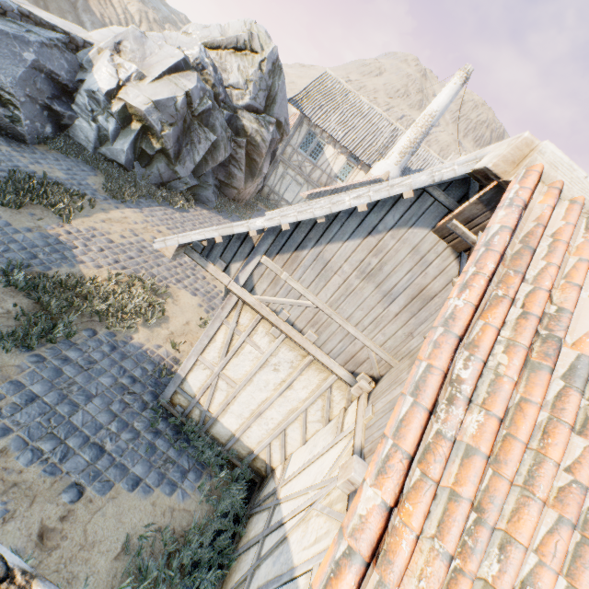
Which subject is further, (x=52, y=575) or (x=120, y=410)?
(x=120, y=410)

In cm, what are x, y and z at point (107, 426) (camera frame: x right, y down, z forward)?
(-299, 211, 470)

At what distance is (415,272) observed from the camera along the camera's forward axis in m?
3.39

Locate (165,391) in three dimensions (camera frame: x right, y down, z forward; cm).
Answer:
(-234, 176, 534)

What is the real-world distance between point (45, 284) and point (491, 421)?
715cm

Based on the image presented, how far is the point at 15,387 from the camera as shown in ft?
14.3

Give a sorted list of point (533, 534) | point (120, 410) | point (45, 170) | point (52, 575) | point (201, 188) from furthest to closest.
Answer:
point (201, 188)
point (45, 170)
point (120, 410)
point (52, 575)
point (533, 534)

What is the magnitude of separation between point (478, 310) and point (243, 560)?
4468 mm

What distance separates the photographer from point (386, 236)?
11.0ft

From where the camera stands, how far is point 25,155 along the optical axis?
8.59 meters

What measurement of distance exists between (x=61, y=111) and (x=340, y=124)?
1420 cm

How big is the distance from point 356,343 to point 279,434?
2337 mm

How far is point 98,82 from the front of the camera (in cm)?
1055

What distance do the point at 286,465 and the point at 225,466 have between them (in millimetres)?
1173

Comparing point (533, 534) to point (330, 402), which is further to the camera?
point (330, 402)

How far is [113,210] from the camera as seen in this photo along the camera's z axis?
9.18m

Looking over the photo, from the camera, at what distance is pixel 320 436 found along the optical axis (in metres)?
4.54

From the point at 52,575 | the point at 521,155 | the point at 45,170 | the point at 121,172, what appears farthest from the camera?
the point at 121,172

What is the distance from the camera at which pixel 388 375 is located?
3.77 m

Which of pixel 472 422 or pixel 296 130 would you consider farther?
pixel 296 130

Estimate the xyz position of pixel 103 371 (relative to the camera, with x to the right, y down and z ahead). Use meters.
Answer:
(-3.45, 1.39, 5.32)

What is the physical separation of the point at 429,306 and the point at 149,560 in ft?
15.4

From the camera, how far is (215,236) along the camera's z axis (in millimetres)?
3590
